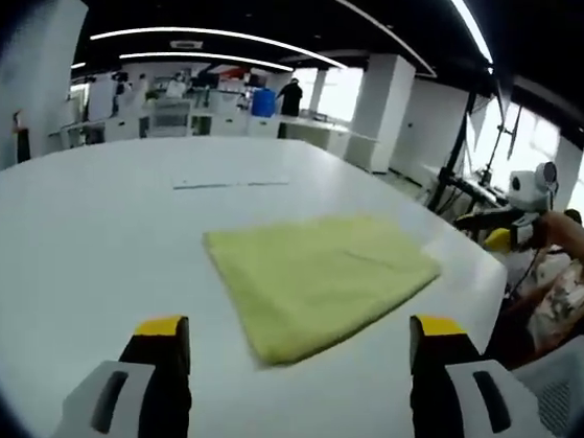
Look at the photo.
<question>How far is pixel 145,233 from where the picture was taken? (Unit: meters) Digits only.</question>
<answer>0.289</answer>
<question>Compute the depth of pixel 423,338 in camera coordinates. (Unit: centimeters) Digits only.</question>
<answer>7.6</answer>
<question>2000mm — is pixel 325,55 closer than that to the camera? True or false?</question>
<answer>False.</answer>
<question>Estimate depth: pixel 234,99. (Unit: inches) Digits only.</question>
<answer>83.2</answer>
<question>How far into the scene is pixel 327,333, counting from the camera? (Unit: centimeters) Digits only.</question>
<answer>21.2</answer>
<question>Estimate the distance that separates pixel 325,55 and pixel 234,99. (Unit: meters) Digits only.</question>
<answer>4.121</answer>
